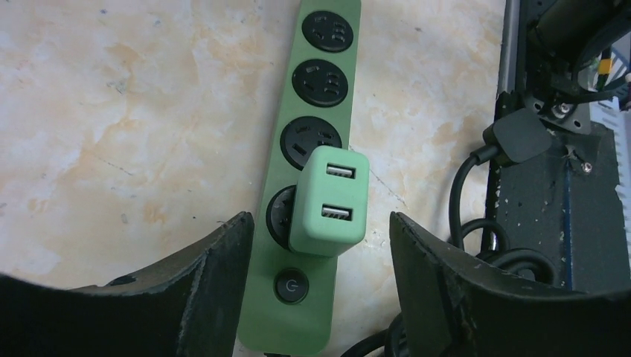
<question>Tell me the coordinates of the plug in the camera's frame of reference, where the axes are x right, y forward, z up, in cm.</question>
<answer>0.4, 12.7, -0.9</answer>
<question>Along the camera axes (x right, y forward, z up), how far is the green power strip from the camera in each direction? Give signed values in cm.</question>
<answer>0.0, 19.9, 4.2</answer>
